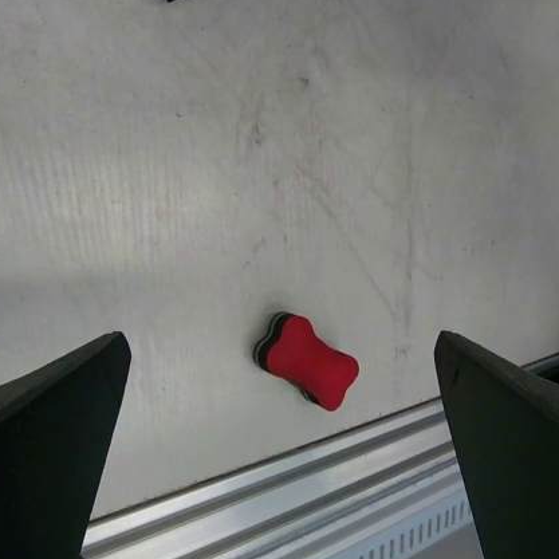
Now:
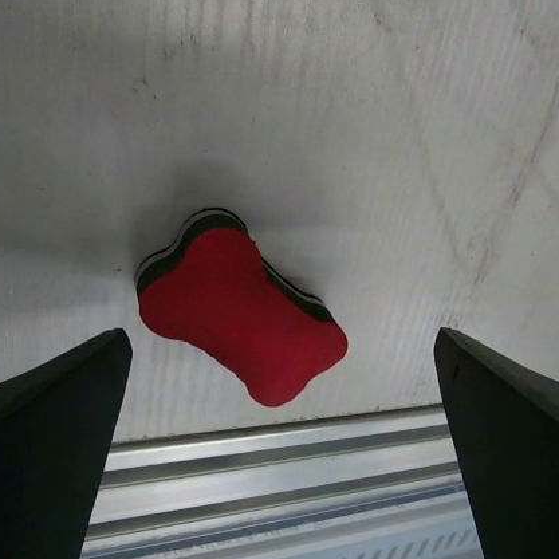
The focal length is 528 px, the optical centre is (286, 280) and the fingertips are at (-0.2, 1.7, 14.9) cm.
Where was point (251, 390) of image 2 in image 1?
[320, 402]
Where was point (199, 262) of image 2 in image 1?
[289, 333]
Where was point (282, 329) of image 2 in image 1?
[329, 361]
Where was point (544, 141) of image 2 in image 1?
[412, 247]
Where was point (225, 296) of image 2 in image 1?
[302, 348]
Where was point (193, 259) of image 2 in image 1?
[286, 333]
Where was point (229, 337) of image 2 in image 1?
[306, 371]
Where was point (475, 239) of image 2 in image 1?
[398, 302]
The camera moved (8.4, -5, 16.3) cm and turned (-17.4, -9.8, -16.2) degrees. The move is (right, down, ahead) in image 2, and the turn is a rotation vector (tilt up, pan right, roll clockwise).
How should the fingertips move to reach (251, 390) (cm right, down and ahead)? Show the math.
Match in image 1: (320, 402)
Lens distortion: small
Without the rotation = (320, 402) rotated by (17.4, 9.8, 16.2) degrees = (397, 259)
Disparity in x = 397 − 251 = 146 px
Pixels from centre = 397 − 286 = 111 px
Depth = (focal length × move right − pixels from centre × move ahead) / disparity = (528 × 8.4 − 111 × 16.3) / 146 = (4435.2 − 1809.3) / 146 = 2625.9 / 146 = 18.0 cm
Right of the camera = (x − centre x) × depth / focal length = (251 − 286) × 18.0 / 528 = -1.2 cm
Down from the camera = (y − centre y) × depth / focal length = (390 − 280) × 18.0 / 528 = 3.8 cm
From the fingertips = (right, down, depth) − fingertips = (-1.2, 3.8, 18.0) − (-0.2, 1.7, 14.9) = (-1.0, 2.1, 3.1) cm
Would the fingertips close on that exact spot? no
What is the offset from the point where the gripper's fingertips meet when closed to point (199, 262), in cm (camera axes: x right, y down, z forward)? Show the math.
Match in image 1: (289, 333)
Lens distortion: small
Without the rotation = (289, 333) rotated by (17.4, 9.8, 16.2) degrees = (388, 184)
Disparity in x = 388 − 199 = 189 px
Pixels from centre = 388 − 286 = 102 px
Depth = (focal length × move right − pixels from centre × move ahead) / disparity = (528 × 8.4 − 102 × 16.3) / 189 = (4435.2 − 1662.6) / 189 = 2772.6 / 189 = 14.7 cm
Right of the camera = (x − centre x) × depth / focal length = (199 − 286) × 14.7 / 528 = -2.4 cm
Down from the camera = (y − centre y) × depth / focal length = (262 − 280) × 14.7 / 528 = -0.5 cm
From the fingertips = (right, down, depth) − fingertips = (-2.4, -0.5, 14.7) − (-0.2, 1.7, 14.9) = (-2.2, -2.2, -0.2) cm
Would the fingertips close on that exact spot? no
